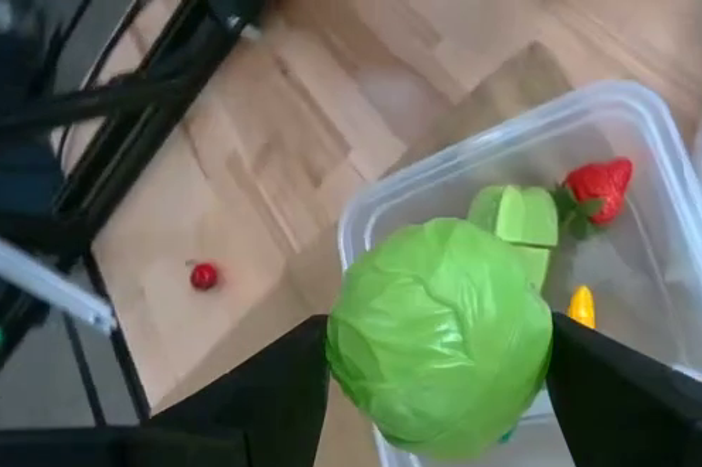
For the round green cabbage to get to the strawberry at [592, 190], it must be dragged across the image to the right.
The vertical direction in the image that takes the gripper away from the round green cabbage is down.
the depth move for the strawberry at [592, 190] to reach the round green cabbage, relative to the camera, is closer
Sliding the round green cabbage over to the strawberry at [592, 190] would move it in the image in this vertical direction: up.
